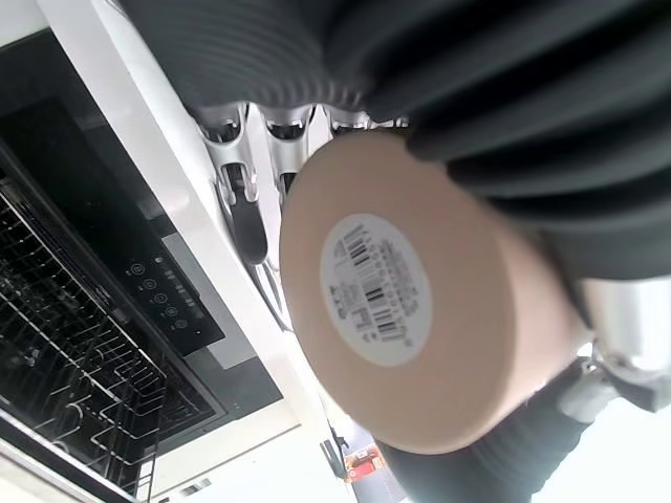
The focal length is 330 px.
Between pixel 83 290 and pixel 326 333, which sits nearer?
pixel 326 333

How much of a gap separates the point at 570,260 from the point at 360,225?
0.155 feet

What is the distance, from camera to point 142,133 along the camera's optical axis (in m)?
0.307

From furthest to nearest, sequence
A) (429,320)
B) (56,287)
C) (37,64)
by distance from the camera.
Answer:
(56,287), (37,64), (429,320)

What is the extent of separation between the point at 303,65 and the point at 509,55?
38 mm

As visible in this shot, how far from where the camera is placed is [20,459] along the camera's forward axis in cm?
21.6

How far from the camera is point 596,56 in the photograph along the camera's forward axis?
0.042 m

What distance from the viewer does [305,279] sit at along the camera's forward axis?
0.110 meters

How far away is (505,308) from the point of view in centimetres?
6.7

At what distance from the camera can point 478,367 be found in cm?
7.4

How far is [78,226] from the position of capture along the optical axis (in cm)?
36.2

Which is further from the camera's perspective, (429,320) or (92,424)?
(92,424)

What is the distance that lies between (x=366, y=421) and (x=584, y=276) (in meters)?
0.076

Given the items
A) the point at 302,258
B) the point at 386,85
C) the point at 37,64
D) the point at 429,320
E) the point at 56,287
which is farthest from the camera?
the point at 56,287

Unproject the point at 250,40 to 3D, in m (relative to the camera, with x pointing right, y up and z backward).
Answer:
(-0.017, 0.042, -0.060)

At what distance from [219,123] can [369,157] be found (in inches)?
1.95

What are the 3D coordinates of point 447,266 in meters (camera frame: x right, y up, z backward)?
(0.023, 0.001, -0.073)

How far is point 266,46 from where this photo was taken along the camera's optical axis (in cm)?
6.1

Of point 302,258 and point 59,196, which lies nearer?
point 302,258

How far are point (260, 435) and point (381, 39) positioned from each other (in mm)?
683

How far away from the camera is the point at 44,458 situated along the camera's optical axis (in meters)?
0.225

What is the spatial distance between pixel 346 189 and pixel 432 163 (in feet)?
0.082

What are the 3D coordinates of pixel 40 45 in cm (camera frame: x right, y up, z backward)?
(-26.2, 19.5, -27.8)
